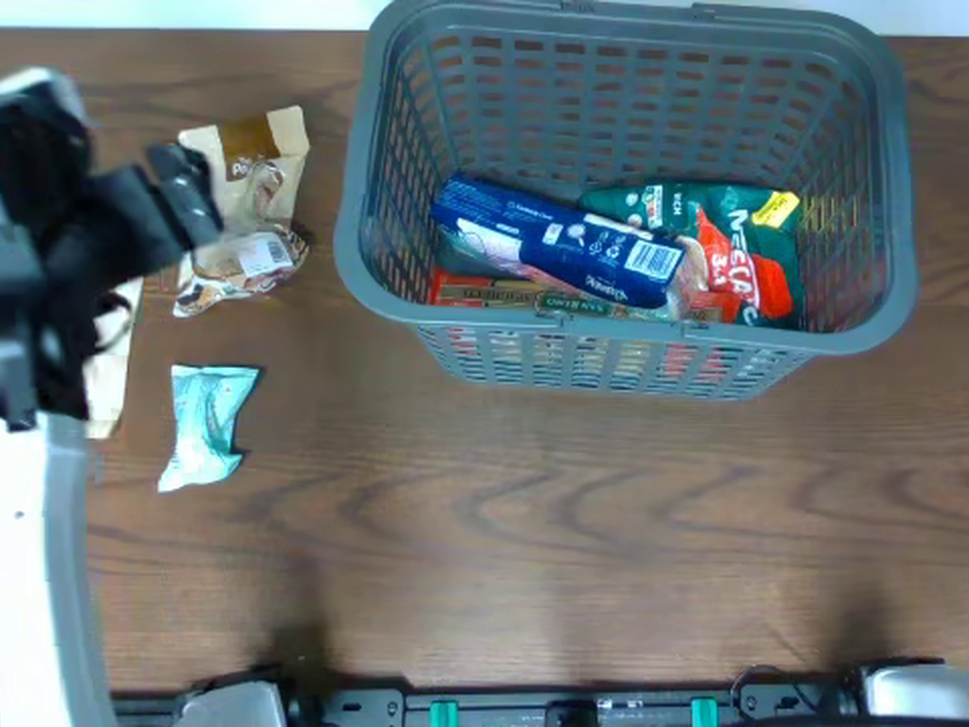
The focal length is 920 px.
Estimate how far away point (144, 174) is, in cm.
55.1
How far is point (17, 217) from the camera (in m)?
0.44
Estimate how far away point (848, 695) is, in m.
0.71
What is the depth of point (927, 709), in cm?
59.6
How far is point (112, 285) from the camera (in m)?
0.53
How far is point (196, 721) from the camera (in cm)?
59.4
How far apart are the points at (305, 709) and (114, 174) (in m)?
0.42
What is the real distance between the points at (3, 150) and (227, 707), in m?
0.39
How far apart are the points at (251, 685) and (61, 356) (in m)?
0.35
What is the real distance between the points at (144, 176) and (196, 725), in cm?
34.3
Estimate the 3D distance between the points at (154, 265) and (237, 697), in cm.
30.4
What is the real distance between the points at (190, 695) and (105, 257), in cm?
33.9
